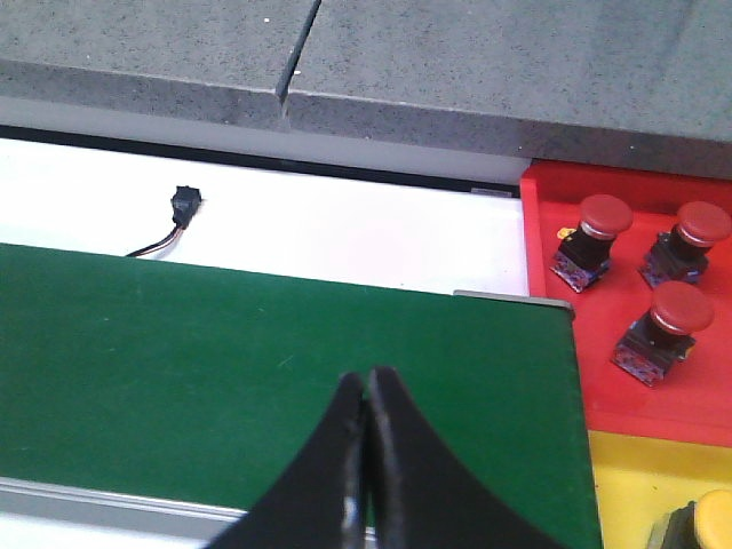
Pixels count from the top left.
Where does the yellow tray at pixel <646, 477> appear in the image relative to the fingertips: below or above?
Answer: Below
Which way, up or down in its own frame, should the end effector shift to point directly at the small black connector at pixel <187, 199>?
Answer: Down
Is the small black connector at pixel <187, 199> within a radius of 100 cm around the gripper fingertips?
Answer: Yes
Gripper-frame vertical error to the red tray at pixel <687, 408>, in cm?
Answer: Down by 16.4 cm
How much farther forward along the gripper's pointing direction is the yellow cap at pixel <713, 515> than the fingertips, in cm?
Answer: 9.1 cm
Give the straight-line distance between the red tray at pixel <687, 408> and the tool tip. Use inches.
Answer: 14.4 in
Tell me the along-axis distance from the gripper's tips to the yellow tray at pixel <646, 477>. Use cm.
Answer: 19.8 cm
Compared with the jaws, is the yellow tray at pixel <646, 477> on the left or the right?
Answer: Right
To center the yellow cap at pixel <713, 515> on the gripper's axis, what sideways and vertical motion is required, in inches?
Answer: Right by 5.7 in, down by 4.5 in
